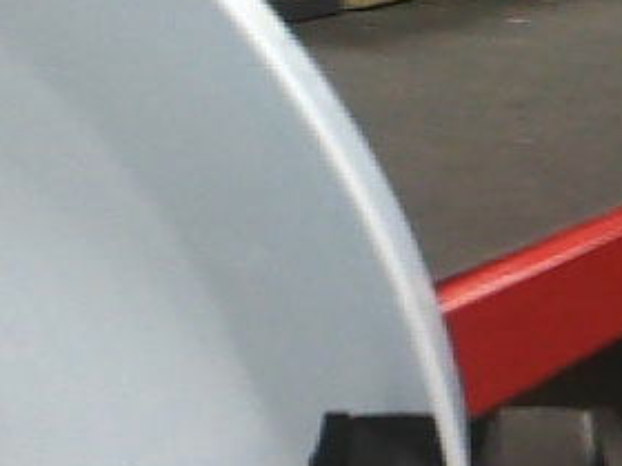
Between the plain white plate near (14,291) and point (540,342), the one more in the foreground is the plain white plate near (14,291).
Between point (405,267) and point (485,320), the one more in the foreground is point (405,267).
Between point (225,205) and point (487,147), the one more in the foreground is point (225,205).
